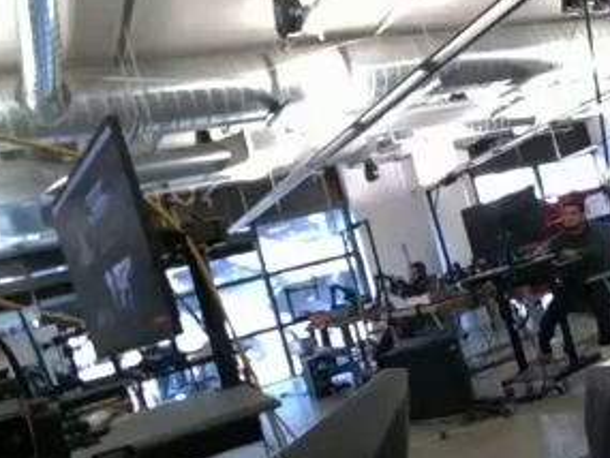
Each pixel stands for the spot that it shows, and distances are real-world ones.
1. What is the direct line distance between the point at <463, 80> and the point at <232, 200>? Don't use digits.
seven feet
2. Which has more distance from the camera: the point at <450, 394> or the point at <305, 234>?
the point at <305, 234>
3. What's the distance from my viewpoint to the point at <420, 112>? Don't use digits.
eighteen feet
